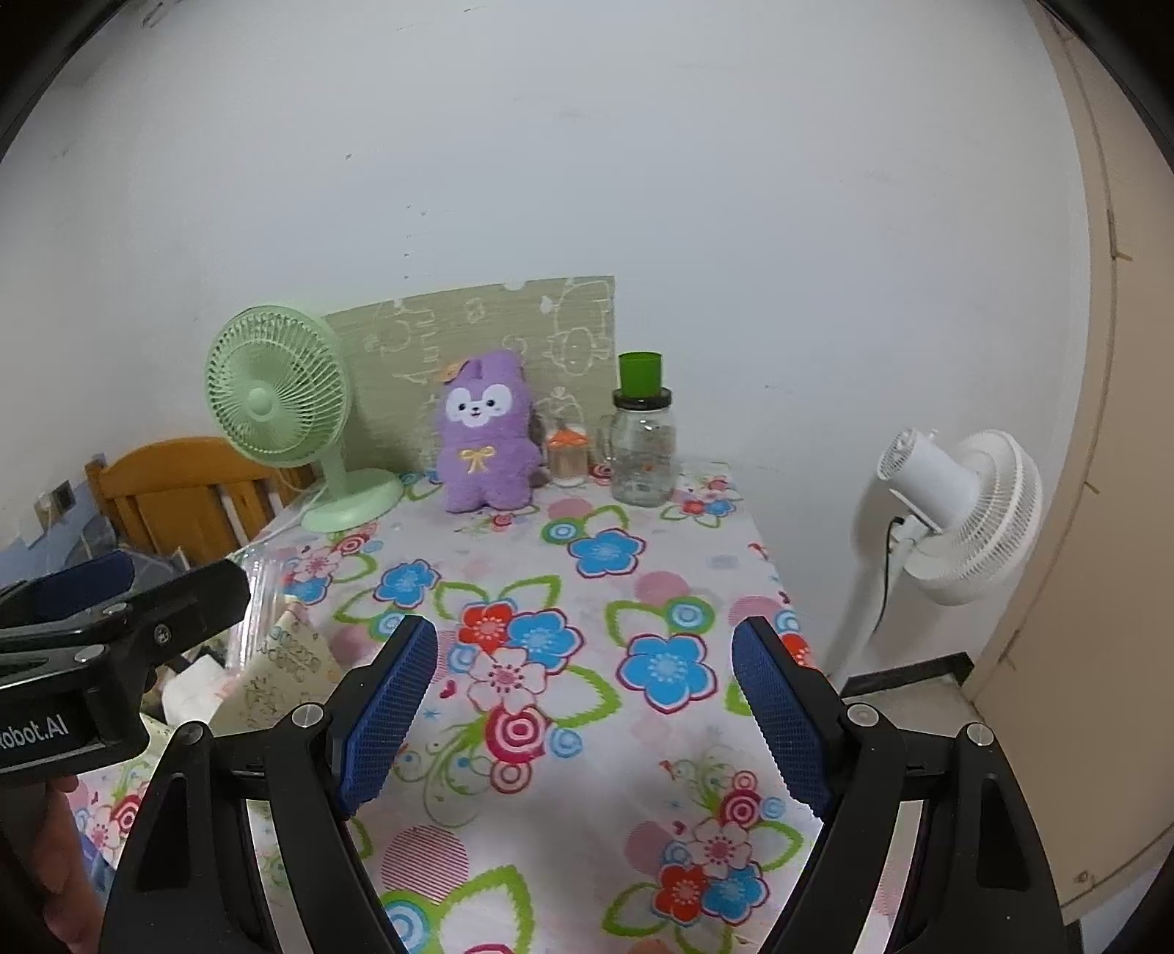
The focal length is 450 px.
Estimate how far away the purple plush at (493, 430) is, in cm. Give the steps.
Real span: about 11.9 cm
Edges: (439, 433), (527, 429)
Span in pixels = sqrt((527 - 439)^2 + (433 - 429)^2) = 88 px
Distance = focal length * real span / span in pixels = 450 * 11.9 / 88 = 60.9 cm
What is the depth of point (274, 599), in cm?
28.2
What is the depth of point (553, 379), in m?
0.646
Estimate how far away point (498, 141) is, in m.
0.471
